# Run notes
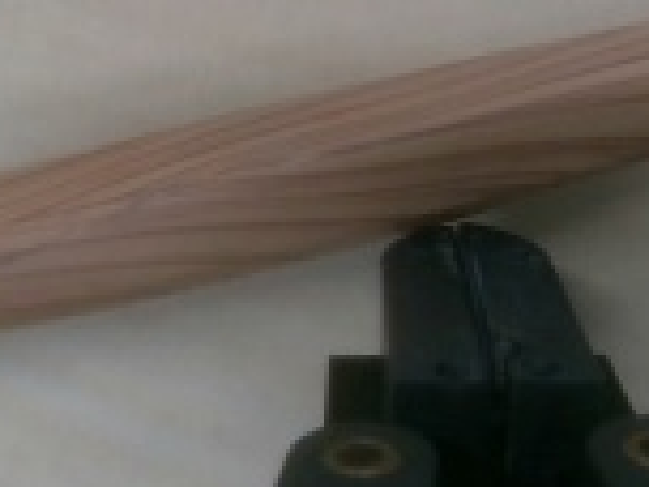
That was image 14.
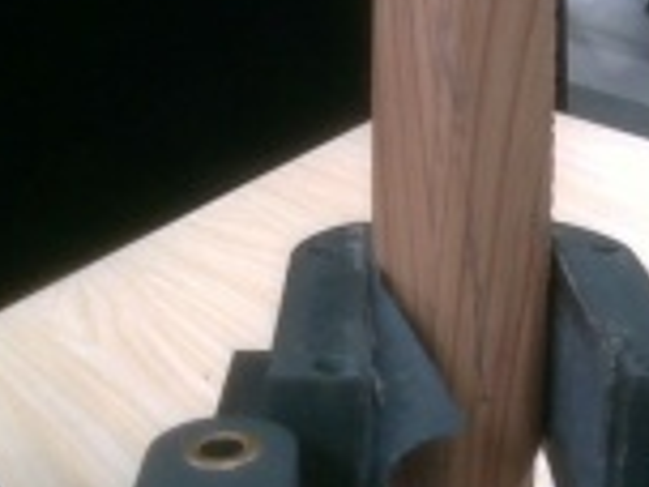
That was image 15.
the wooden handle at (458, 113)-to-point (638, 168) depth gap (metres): 0.513
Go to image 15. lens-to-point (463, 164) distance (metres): 0.089
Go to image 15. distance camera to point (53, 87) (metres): 1.271
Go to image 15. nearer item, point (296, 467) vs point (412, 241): point (296, 467)
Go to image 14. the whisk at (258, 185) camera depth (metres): 0.106
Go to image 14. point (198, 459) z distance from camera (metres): 0.137
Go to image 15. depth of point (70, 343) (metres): 0.553
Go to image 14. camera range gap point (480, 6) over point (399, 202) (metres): 0.025
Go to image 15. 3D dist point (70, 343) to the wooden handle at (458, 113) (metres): 0.498
